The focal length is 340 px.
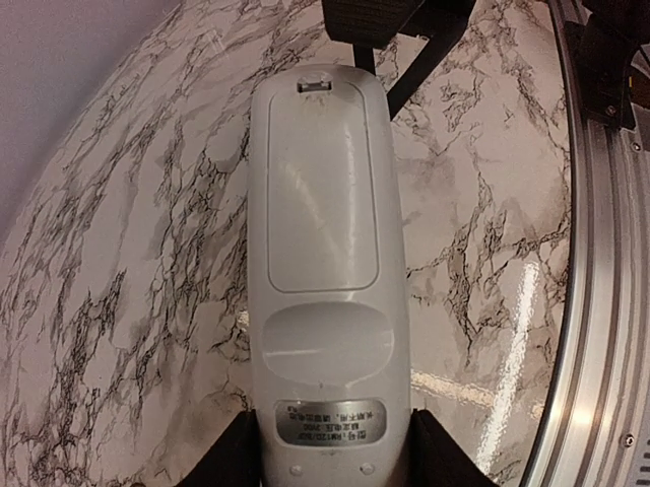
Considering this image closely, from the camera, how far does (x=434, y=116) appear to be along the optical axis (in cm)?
30.1

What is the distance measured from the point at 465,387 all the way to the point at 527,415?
5.2cm

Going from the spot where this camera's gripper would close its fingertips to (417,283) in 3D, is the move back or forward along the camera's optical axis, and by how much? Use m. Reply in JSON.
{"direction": "forward", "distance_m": 0.151}

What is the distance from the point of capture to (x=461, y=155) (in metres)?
0.279

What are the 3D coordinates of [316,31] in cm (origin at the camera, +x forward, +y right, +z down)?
(39.1, -2.0, -29.0)

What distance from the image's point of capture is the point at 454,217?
10.16 inches

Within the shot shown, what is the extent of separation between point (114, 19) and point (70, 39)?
0.103 meters

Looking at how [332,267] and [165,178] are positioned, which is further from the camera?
[165,178]

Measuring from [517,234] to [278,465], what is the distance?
240 mm

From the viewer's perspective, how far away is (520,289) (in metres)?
0.227

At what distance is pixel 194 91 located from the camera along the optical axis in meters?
0.389

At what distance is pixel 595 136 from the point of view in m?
0.261

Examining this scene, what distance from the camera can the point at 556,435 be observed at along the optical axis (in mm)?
181

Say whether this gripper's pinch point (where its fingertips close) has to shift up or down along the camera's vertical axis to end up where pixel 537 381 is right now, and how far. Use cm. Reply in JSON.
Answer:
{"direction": "down", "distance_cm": 3.9}

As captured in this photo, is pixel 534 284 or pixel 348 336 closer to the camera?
pixel 348 336

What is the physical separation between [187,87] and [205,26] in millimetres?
174

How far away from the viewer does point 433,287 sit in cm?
24.1

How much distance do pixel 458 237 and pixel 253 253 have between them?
20.3 cm

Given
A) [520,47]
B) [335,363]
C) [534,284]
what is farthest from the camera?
[520,47]

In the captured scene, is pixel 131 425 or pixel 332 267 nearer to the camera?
pixel 332 267

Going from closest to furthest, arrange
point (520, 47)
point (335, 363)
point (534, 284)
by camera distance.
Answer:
point (335, 363)
point (534, 284)
point (520, 47)

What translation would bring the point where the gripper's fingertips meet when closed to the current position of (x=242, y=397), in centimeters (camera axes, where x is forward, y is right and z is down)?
(14.2, -6.8, 5.7)

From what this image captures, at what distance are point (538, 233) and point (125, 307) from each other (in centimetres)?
37.1

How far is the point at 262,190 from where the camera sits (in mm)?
87

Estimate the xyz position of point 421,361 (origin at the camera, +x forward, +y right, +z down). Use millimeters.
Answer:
(223, 62, 77)

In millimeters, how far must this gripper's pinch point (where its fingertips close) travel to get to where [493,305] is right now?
177

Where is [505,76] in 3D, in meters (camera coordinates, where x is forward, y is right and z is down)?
(0.308, 0.189, -0.190)
